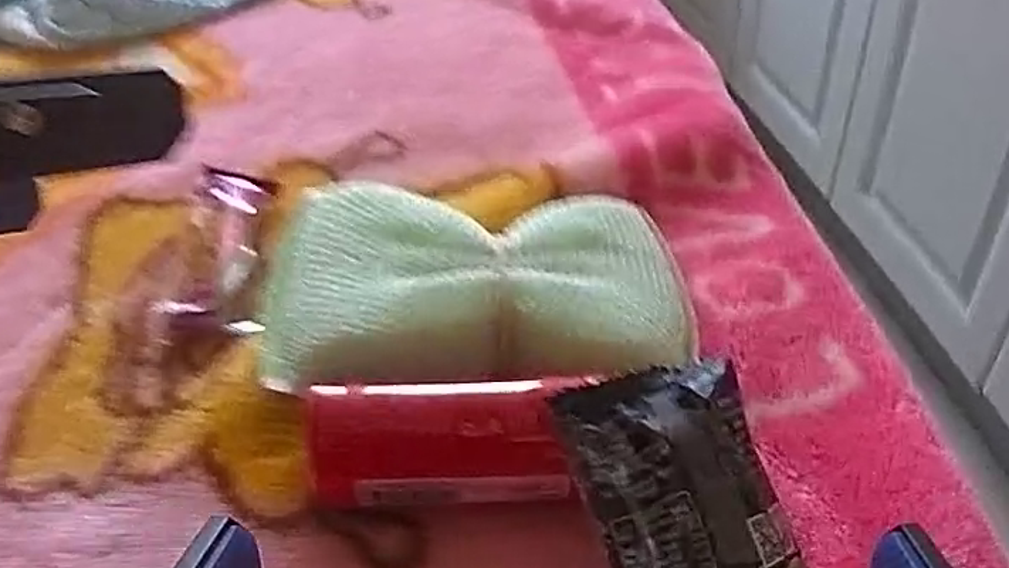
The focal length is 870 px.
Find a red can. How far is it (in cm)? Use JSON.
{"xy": [444, 459], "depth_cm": 22.1}
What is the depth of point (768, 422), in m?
0.27
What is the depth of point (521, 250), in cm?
26.9
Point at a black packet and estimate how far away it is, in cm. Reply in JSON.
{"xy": [687, 516], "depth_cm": 20.5}
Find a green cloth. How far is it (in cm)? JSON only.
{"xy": [471, 281], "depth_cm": 25.4}
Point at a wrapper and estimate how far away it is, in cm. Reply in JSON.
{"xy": [226, 259], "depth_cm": 29.6}
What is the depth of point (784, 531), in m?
0.21
